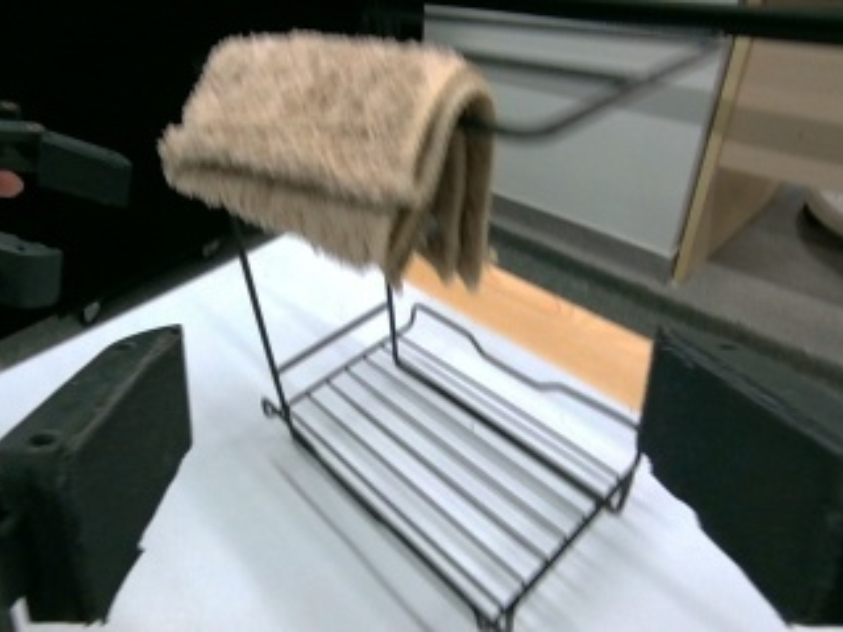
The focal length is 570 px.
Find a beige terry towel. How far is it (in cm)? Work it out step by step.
Pixel: (320, 143)
Opposite edges: (319, 250), (338, 35)
Size in the image = √((338 - 319)² + (250 - 35)²) = 216 px
True size ≈ 6.8 cm
Depth = focal length · true size / size in the image = 570 · 6.8 / 216 = 17.9 cm
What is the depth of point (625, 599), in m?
0.306
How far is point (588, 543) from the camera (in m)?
0.332
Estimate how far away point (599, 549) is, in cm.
32.9
